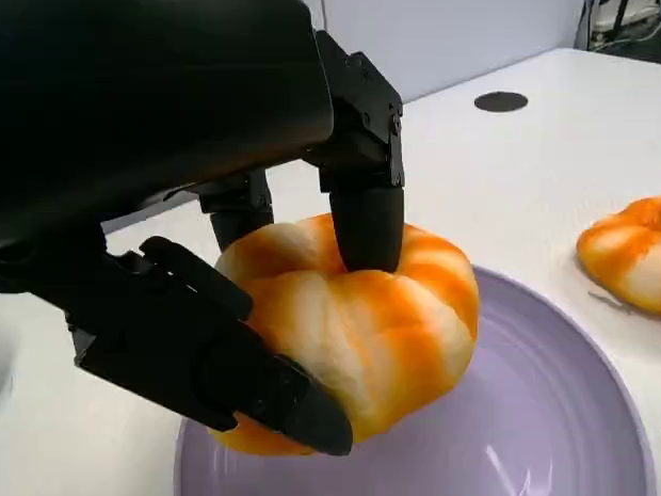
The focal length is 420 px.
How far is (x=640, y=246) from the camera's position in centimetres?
22.0

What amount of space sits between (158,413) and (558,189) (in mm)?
319

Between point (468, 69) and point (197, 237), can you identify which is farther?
point (468, 69)

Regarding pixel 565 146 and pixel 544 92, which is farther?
pixel 544 92

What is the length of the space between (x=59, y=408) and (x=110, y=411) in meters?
0.035

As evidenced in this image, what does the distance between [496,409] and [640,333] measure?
0.095 metres

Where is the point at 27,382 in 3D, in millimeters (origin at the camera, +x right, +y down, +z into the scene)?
(-191, 85, 266)

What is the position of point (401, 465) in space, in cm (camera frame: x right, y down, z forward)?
(3.2, 9.9, 18.9)

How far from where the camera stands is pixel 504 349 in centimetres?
21.7

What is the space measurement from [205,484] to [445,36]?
48.0cm

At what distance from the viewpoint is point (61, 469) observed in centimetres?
21.7

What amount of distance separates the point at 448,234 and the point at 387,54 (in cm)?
24.5

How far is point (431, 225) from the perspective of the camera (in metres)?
0.315

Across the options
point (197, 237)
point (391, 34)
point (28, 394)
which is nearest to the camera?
point (28, 394)

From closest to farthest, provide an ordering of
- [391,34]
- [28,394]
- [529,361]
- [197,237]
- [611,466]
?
[611,466]
[529,361]
[28,394]
[197,237]
[391,34]

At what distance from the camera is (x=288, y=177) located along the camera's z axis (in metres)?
0.410

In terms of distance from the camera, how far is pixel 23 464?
22.4 centimetres

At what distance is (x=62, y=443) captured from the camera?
22.9cm

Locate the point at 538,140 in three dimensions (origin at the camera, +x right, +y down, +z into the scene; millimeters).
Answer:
(191, -99, 379)

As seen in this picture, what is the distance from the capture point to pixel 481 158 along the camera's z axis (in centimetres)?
37.4

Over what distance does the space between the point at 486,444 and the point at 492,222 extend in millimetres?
168

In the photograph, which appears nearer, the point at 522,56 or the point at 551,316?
the point at 551,316

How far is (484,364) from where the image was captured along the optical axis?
215 millimetres
